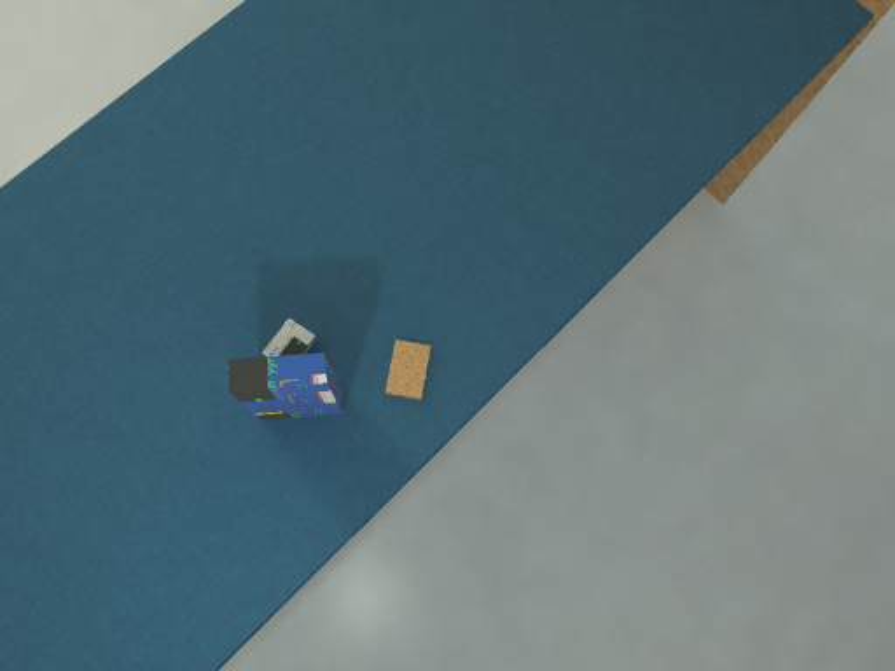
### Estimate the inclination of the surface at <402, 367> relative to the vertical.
90 deg

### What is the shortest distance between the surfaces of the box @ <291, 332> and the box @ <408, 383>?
4.2 inches

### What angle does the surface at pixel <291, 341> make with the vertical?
90 deg

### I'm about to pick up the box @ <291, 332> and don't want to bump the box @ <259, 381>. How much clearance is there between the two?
0.9 inches

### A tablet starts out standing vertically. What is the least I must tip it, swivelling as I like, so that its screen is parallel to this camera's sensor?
74 deg

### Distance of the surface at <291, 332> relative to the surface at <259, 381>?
7.9 inches

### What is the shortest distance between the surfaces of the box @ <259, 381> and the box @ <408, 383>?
2.3 inches

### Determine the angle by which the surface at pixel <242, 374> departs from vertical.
90 deg

